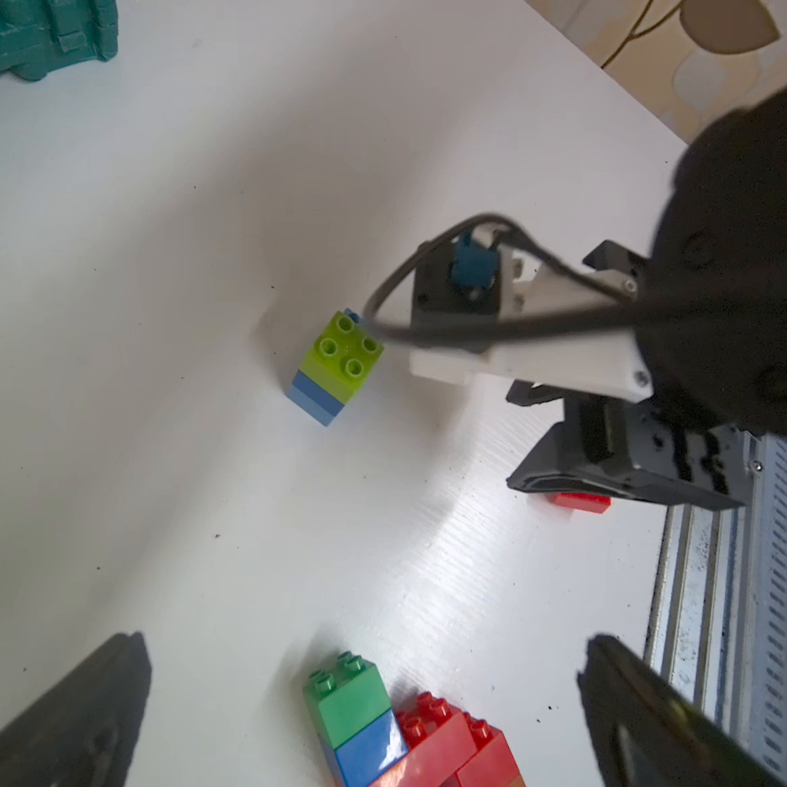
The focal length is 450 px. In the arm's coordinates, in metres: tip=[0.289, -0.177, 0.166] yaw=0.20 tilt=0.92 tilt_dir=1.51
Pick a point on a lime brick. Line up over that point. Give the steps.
Lime brick: pixel (347, 697)
Where the gripper would land: (267, 629)
Offset right in the image ≈ 0.034 m
Offset up in the image ≈ -0.025 m
Image right, in the arm's axes = (cos(yaw), sin(yaw)) = (cos(0.20), sin(0.20)) = (0.980, 0.199)
Image up, in the arm's axes = (-sin(yaw), cos(yaw)) = (-0.199, 0.980)
Move = offset right · image right + offset up · image up = 0.034 · (0.980, 0.199) + (-0.025) · (-0.199, 0.980) = (0.038, -0.018) m
Goal = tip + move = (0.289, -0.177) + (0.038, -0.018) = (0.327, -0.195) m
Distance to move = √(0.038² + (-0.018)²) = 0.042 m
Already lined up (within 0.02 m)? 0.042 ≥ 0.02, so no
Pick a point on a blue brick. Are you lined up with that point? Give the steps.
Blue brick: pixel (373, 750)
Where the gripper would land: (267, 629)
Offset right in the image ≈ 0.047 m
Offset up in the image ≈ -0.045 m
Image right, in the arm's axes = (cos(yaw), sin(yaw)) = (cos(0.20), sin(0.20)) = (0.980, 0.199)
Image up, in the arm's axes = (-sin(yaw), cos(yaw)) = (-0.199, 0.980)
Move = offset right · image right + offset up · image up = 0.047 · (0.980, 0.199) + (-0.045) · (-0.199, 0.980) = (0.055, -0.035) m
Goal = tip + move = (0.289, -0.177) + (0.055, -0.035) = (0.344, -0.212) m
Distance to move = √(0.055² + (-0.035)²) = 0.065 m
Lined up (within 0.02 m)? 0.065 ≥ 0.02, so no
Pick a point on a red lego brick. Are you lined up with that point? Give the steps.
Red lego brick: pixel (490, 769)
Where the gripper would land: (267, 629)
Offset right in the image ≈ 0.108 m
Offset up in the image ≈ -0.058 m
Image right, in the arm's axes = (cos(yaw), sin(yaw)) = (cos(0.20), sin(0.20)) = (0.980, 0.199)
Image up, in the arm's axes = (-sin(yaw), cos(yaw)) = (-0.199, 0.980)
Move = offset right · image right + offset up · image up = 0.108 · (0.980, 0.199) + (-0.058) · (-0.199, 0.980) = (0.117, -0.035) m
Goal = tip + move = (0.289, -0.177) + (0.117, -0.035) = (0.406, -0.212) m
Distance to move = √(0.117² + (-0.035)²) = 0.122 m
Lined up (within 0.02 m)? 0.122 ≥ 0.02, so no
